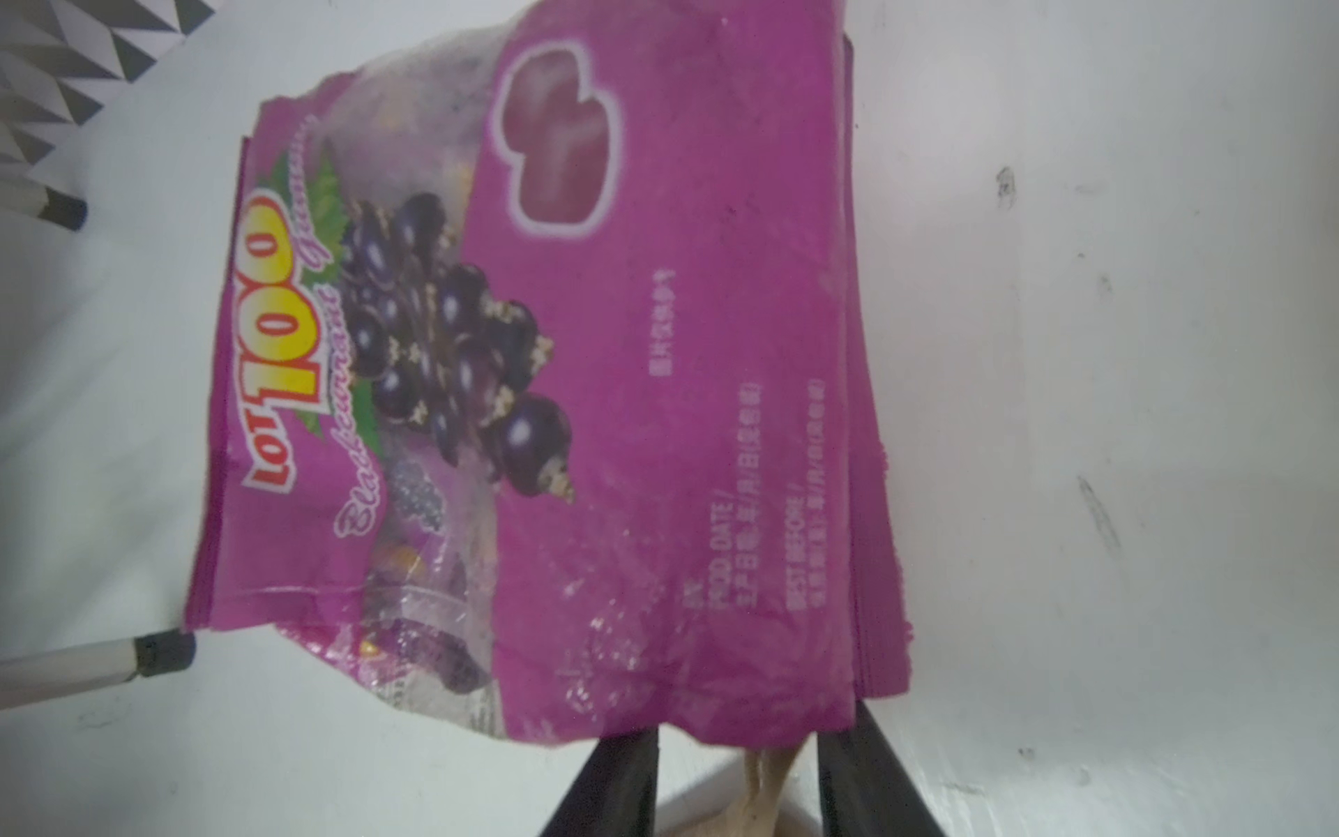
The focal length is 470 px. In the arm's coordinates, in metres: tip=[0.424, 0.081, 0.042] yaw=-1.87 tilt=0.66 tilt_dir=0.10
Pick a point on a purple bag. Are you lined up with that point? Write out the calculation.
Purple bag: at (551, 503)
Going straight down, the gripper lands at: (745, 657)
Error right in the image: about -0.019 m
Error up in the image: about 0.037 m
Image right, in the arm's axes = (cos(yaw), sin(yaw)) = (cos(-1.87), sin(-1.87)) = (-0.295, -0.956)
Image up, in the arm's axes = (-sin(yaw), cos(yaw)) = (0.956, -0.295)
Move = error right * image right + error up * image up = -0.019 * (-0.295, -0.956) + 0.037 * (0.956, -0.295) = (0.041, 0.007) m
Target = tip + move = (0.424, 0.081) + (0.041, 0.007) = (0.465, 0.088) m
Distance to move = sqrt(0.041^2 + 0.007^2) = 0.042 m
Lined up (within 0.02 m)? 0.042 >= 0.02, so no
